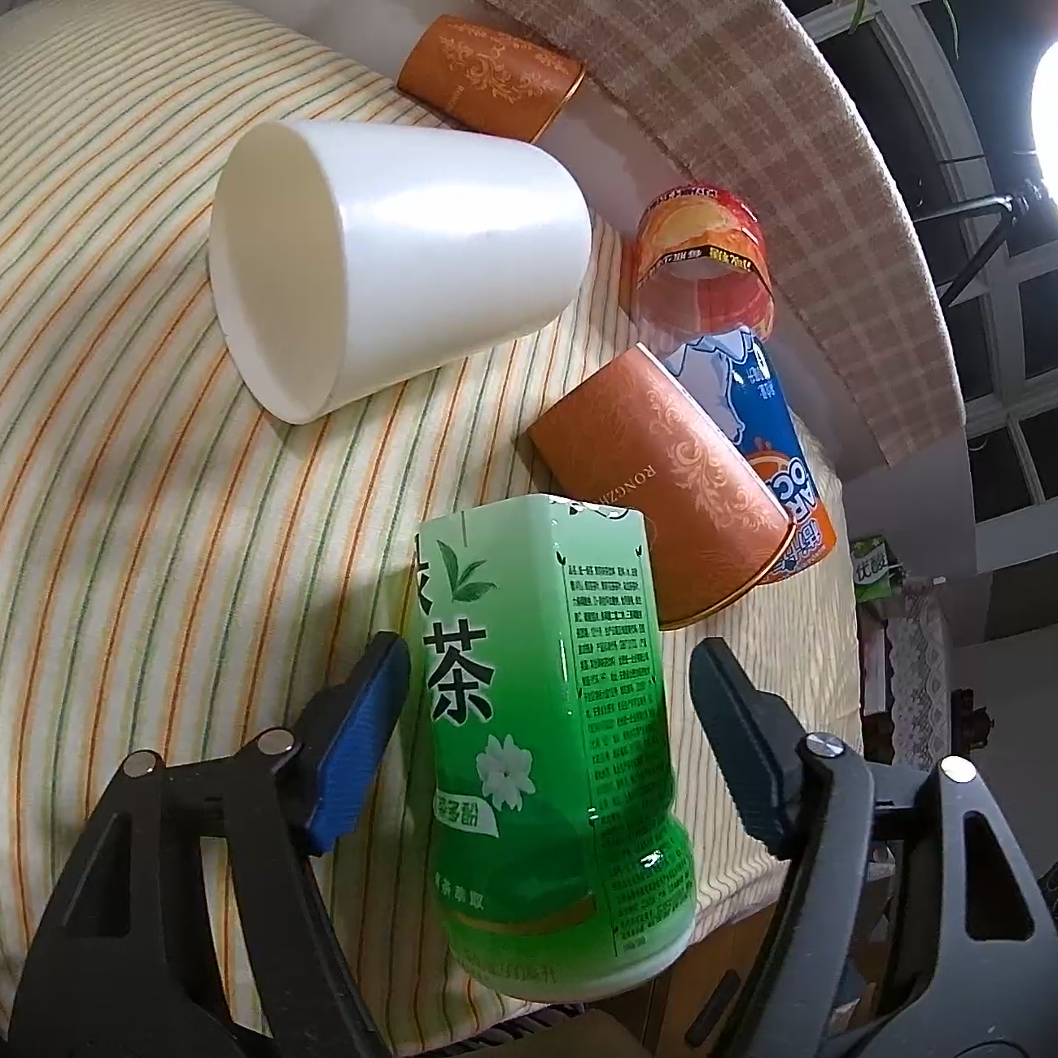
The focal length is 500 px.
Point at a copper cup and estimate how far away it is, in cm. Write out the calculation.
Location: (627, 439)
Edge pixels: (588, 379), (742, 594)
Span in the image = sqrt((742 - 588)**2 + (594 - 379)**2) = 264 px
True span ~ 8.3 cm
Distance = focal length * true span / span in the image = 500 * 8.3 / 264 = 15.7 cm
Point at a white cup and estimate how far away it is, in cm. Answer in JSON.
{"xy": [369, 255], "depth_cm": 7.5}
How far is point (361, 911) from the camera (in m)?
0.094
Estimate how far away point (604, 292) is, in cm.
25.4
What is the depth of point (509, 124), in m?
0.197
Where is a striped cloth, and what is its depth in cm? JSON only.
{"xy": [125, 560], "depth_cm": 8.3}
